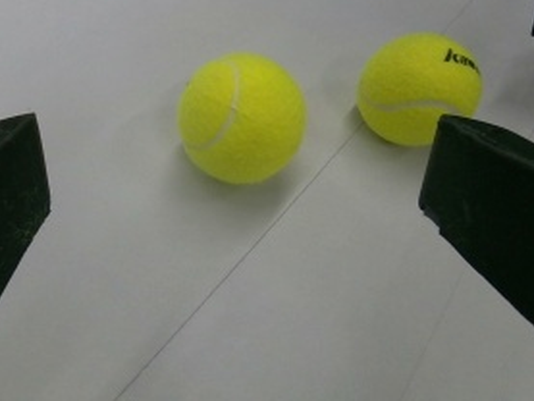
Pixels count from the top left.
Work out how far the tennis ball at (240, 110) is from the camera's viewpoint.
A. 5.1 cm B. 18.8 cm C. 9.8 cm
B
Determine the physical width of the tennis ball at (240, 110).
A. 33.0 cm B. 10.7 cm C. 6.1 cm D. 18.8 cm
C
